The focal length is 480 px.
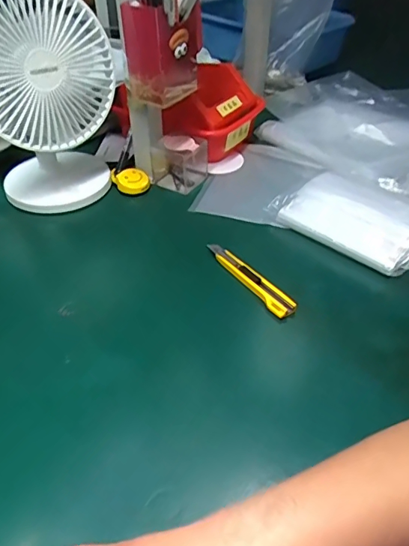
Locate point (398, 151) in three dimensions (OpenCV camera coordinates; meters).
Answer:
(0.260, -0.162, 0.641)

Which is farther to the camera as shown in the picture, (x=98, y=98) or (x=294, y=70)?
(x=294, y=70)

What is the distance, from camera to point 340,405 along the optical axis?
22.60 inches

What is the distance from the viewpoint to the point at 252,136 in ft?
2.649

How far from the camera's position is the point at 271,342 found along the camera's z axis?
0.623 meters

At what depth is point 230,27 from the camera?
114.0 cm

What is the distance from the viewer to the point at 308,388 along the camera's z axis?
0.601 meters

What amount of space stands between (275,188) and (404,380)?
327 mm

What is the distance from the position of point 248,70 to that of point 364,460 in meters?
0.815

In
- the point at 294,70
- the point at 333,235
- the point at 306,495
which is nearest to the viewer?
the point at 306,495

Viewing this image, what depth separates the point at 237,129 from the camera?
0.764 meters

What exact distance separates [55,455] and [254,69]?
77.9 centimetres

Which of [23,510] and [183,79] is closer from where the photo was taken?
[23,510]

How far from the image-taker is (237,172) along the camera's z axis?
71.3cm

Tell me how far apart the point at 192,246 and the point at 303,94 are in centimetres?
45.1

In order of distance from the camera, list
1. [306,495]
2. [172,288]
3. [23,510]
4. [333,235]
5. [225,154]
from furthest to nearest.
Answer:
[225,154]
[172,288]
[333,235]
[23,510]
[306,495]

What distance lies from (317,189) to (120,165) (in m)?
0.282

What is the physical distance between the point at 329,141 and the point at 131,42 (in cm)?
32.2

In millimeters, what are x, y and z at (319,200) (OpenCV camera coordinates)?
(138, -86, 573)

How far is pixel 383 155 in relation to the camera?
651mm

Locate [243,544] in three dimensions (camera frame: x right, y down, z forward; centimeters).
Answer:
(2.0, 13.6, 23.1)

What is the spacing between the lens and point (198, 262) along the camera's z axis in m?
0.648

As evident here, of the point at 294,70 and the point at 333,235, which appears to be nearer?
the point at 333,235
